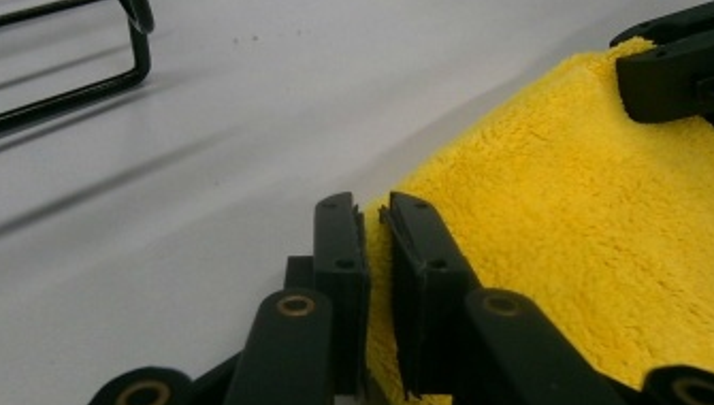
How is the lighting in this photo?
Rather dim, with soft shadows

How far is the spot at pixel (653, 297) away from the yellow cloth at (597, 229) (millimeters)? A rough figure will do.
approx. 18 mm

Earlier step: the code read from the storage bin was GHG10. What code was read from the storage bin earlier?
GHG10

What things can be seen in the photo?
A yellow cloth, black gripper fingers, another black gripper at the upper right, and a black wire object on a pale surface.

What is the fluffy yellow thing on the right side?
It is a soft, fluffy cloth or towel.

Tell me how far into the scene the yellow cloth at (597, 229) sits, measured from the camera. Report lengths in millimeters. A rough figure will do.
approx. 113 mm

